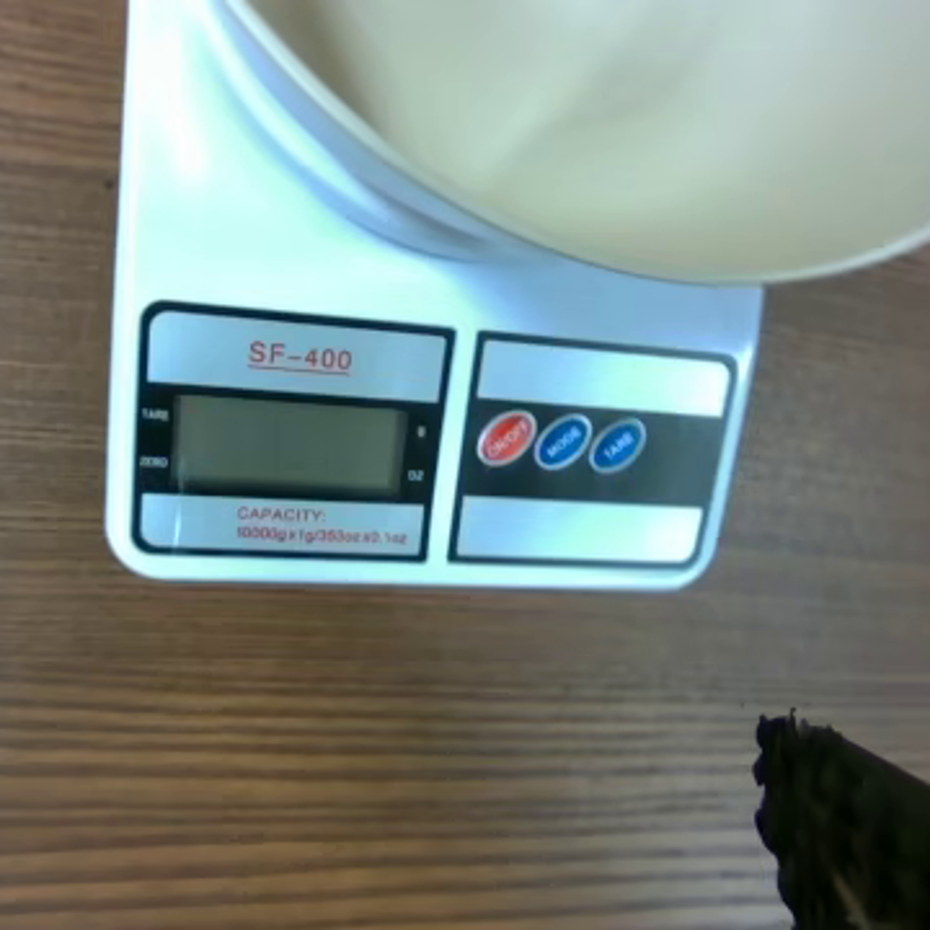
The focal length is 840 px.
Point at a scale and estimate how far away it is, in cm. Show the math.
Location: (430, 404)
Opposite edges: (114, 287), (759, 311)
Span in pixels = √((759 − 114)² + (311 − 287)²) = 645 px
Physical span ≈ 15.1 cm
Depth = focal length × physical span / span in pixels = 840 × 15.1 / 645 = 19.7 cm
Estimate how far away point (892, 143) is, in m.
0.140
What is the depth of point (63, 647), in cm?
20.2
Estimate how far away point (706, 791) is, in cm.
24.8
